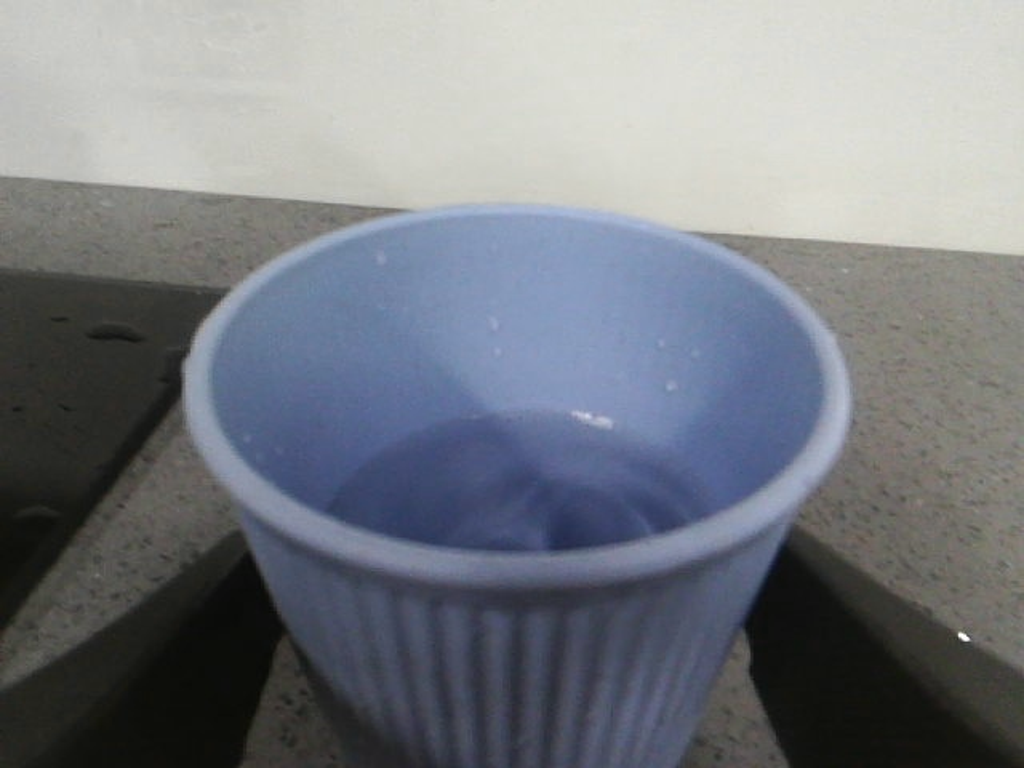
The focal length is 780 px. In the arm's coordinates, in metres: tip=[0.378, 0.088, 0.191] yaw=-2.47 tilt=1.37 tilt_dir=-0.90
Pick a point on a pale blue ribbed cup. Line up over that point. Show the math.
Pale blue ribbed cup: pixel (578, 656)
Going straight down, the gripper lands at: (522, 580)
Gap right in the image ≈ 0.004 m
Gap up in the image ≈ -0.039 m
Image right, in the arm's axes = (cos(yaw), sin(yaw)) = (cos(-2.47), sin(-2.47)) = (-0.783, -0.622)
Image up, in the arm's axes = (-sin(yaw), cos(yaw)) = (0.622, -0.783)
Move = gap right × image right + gap up × image up = 0.004 × (-0.783, -0.622) + (-0.039) × (0.622, -0.783) = (-0.027, 0.028) m
Target = tip + move = (0.378, 0.088) + (-0.027, 0.028) = (0.351, 0.116) m
Distance to move = √((-0.027)² + 0.028²) = 0.039 m
Lined up before moving (within 0.02 m)? 0.039 ≥ 0.02, so no
